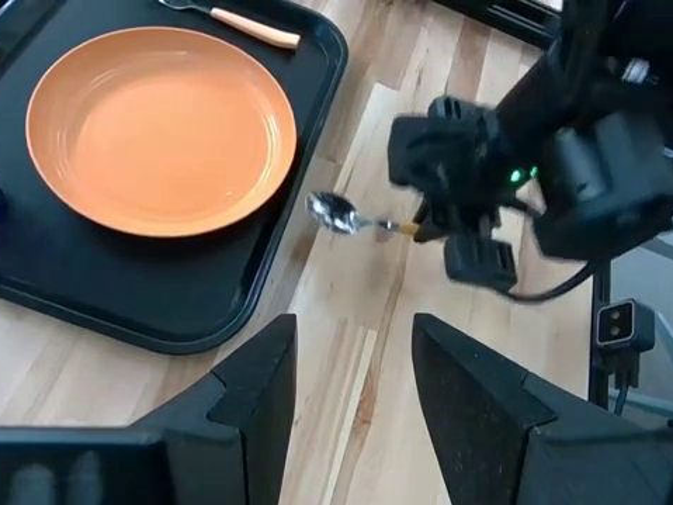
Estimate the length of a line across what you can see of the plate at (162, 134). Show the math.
Physical span ≈ 25.2 cm
Edges: (27, 132), (295, 132)
Span in pixels = 295 - 27 = 268 px
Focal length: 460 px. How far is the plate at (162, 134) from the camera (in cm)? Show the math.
Distance from the camera = focal length * physical span / span in pixels = 460 * 25.2 / 268 = 43.3 cm
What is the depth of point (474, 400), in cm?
7.3
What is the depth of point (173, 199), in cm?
44.7
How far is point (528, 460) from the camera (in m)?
0.059
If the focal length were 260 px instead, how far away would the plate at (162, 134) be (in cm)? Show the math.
Distance from the camera = focal length * physical span / span in pixels = 260 * 25.2 / 268 = 24.4 cm
